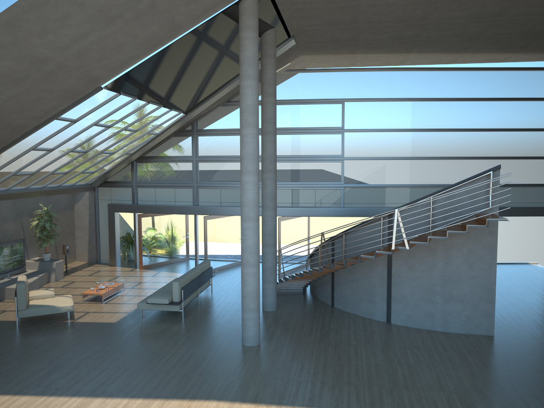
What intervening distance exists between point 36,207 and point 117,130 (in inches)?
208

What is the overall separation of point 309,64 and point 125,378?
1197cm

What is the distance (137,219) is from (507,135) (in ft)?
41.3

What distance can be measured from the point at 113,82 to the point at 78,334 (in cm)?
544

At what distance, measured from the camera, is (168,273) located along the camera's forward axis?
52.3 feet

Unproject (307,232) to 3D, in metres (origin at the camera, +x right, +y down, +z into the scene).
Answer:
(1.27, 1.04, 16.97)

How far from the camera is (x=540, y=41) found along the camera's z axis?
1337 centimetres

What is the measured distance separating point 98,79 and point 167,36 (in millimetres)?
1620

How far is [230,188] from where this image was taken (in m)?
15.9

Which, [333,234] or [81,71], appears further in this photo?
[333,234]

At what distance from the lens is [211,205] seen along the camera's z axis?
16.1m

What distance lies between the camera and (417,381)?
314 inches

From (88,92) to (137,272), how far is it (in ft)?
26.7

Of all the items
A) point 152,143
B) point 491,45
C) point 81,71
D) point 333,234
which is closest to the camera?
point 81,71

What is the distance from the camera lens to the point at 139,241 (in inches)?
647

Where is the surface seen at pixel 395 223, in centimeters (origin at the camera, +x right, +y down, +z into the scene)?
(243, 38, 927)

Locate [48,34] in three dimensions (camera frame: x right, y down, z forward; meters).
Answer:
(-3.29, -2.50, 6.95)

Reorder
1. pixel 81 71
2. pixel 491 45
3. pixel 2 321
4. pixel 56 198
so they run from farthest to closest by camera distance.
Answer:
pixel 56 198, pixel 491 45, pixel 2 321, pixel 81 71

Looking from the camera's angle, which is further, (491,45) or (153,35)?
(491,45)

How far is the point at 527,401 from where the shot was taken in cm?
727

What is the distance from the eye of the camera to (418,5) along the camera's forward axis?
10311mm

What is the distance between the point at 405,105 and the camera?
1506 cm
